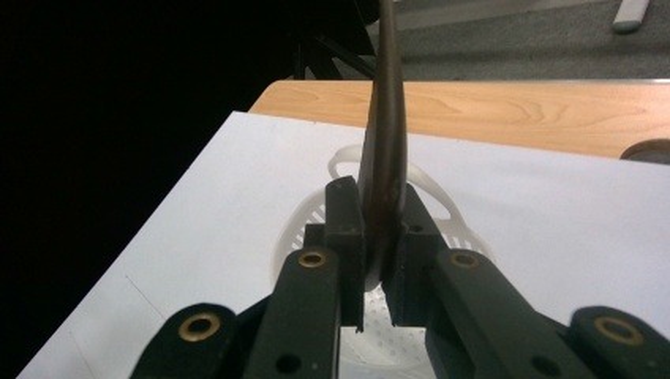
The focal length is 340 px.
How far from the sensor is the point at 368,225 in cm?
8.4

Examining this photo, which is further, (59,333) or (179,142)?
(179,142)

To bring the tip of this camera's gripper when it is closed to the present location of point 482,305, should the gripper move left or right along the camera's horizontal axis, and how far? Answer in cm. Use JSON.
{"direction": "right", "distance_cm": 1.7}

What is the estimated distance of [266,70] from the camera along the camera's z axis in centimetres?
135.1

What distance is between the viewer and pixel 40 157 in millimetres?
868

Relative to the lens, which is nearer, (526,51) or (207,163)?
(207,163)

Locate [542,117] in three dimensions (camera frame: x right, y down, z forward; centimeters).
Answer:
(19.8, -6.8, 32.5)

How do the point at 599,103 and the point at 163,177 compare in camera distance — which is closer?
the point at 599,103

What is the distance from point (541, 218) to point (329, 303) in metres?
0.250

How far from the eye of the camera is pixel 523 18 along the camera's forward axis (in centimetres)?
133.1

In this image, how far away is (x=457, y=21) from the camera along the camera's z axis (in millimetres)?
1508

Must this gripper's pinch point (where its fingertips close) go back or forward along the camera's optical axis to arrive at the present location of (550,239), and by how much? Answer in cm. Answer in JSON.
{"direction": "forward", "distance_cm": 13.2}

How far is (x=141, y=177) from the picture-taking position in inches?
41.84

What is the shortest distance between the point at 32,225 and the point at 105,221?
164mm

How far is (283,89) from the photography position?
23.49 inches

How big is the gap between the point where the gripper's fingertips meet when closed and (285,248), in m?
0.142

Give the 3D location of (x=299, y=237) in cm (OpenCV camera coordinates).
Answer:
(-2.6, 3.6, 25.3)

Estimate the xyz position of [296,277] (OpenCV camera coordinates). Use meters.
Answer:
(-0.007, 0.017, 0.068)

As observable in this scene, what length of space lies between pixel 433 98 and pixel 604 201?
21.7 centimetres

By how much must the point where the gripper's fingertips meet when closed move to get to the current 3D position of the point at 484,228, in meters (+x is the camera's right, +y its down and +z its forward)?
(0.110, 0.025, 0.160)

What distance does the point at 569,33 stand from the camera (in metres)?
1.188

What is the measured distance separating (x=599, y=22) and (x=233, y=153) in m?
1.332

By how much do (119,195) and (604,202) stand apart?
45.12 inches

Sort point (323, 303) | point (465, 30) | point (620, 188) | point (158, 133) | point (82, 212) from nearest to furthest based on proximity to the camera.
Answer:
point (323, 303) → point (620, 188) → point (82, 212) → point (158, 133) → point (465, 30)

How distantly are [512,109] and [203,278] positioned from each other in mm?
382

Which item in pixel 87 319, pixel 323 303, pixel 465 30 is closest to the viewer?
pixel 323 303

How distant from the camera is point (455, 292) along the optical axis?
0.063 meters
